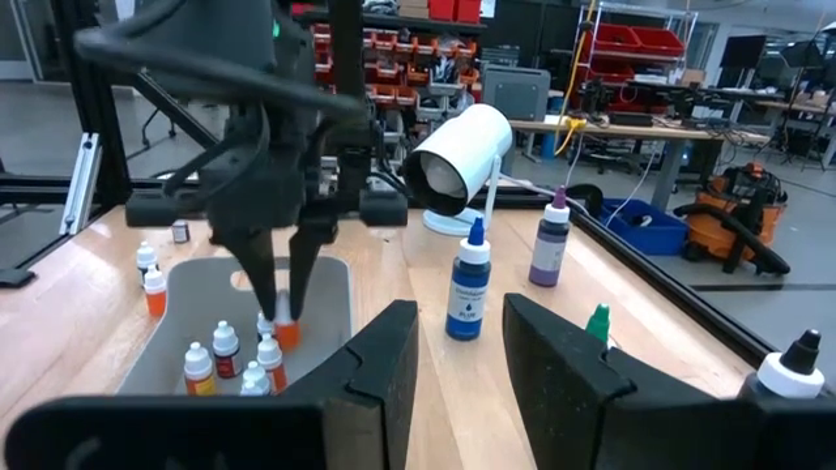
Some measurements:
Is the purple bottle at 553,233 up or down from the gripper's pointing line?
down

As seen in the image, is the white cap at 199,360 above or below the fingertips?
Below

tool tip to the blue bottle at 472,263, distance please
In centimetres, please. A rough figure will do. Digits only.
25

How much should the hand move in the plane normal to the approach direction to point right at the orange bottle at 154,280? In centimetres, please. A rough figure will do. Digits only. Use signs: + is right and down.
(-25, 11)

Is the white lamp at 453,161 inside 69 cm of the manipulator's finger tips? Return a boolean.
True

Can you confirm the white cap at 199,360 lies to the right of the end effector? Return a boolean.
False

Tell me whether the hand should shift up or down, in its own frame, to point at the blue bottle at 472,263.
down

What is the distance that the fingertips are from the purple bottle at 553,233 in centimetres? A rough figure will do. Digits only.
37

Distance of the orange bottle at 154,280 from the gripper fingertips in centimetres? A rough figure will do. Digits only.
36

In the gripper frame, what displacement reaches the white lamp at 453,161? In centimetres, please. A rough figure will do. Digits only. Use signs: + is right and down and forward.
(3, 4, 42)

